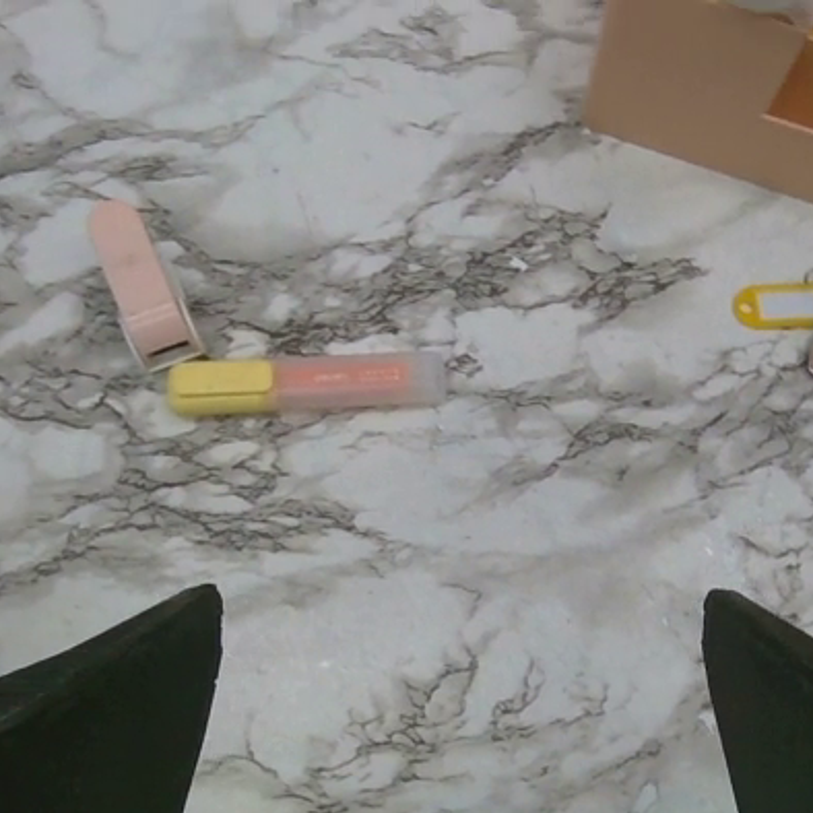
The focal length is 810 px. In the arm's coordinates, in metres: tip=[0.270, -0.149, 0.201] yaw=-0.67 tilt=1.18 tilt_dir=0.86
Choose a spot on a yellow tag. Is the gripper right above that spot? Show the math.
Yellow tag: pixel (787, 304)
Where the gripper would land: (438, 692)
Error right in the picture ≈ 0.163 m
Error up in the picture ≈ 0.180 m
Picture right, in the arm's axes = (cos(yaw), sin(yaw)) = (cos(-0.67), sin(-0.67)) = (0.784, -0.621)
Picture up, in the arm's axes = (-sin(yaw), cos(yaw)) = (0.621, 0.784)
Move = error right × picture right + error up × picture up = 0.163 × (0.784, -0.621) + 0.180 × (0.621, 0.784) = (0.240, 0.040) m
Target = tip + move = (0.270, -0.149) + (0.240, 0.040) = (0.510, -0.109) m
Distance to move = √(0.240² + 0.040²) = 0.243 m
Lined up (within 0.02 m)? 0.243 ≥ 0.02, so no
